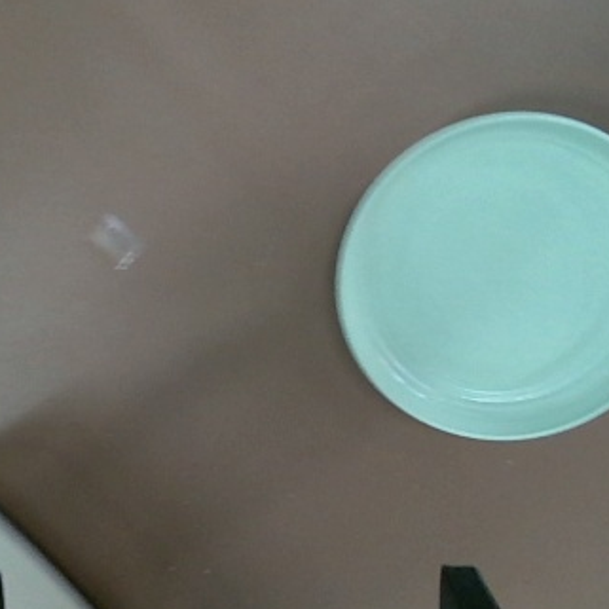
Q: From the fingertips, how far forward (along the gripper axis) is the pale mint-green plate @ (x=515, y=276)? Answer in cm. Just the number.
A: 29.0
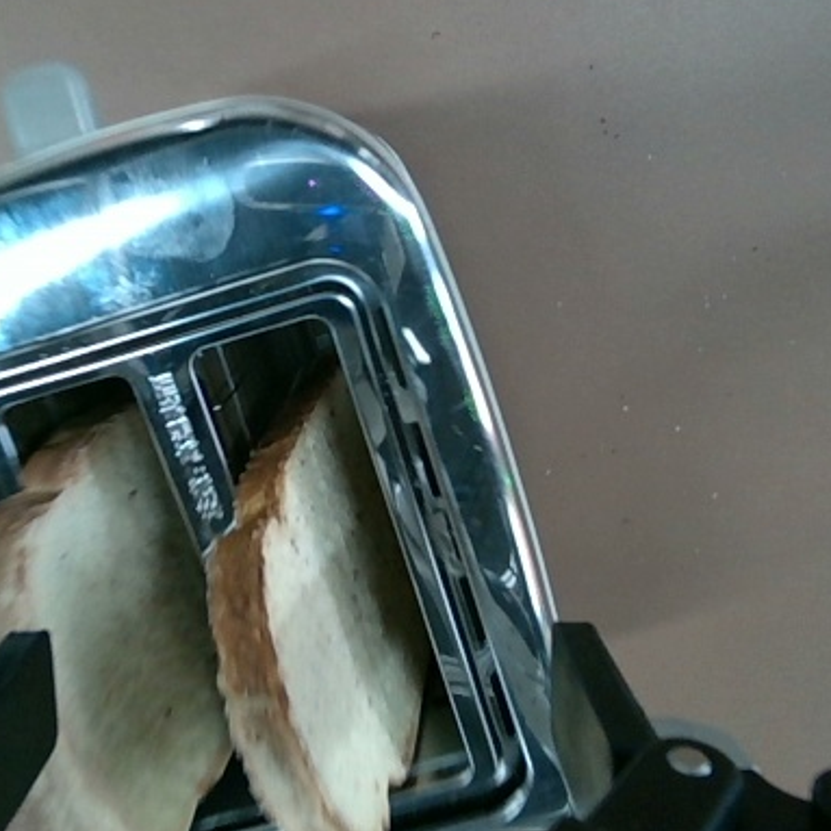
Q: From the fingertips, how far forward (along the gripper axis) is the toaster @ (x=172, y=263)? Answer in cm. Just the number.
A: 4.3
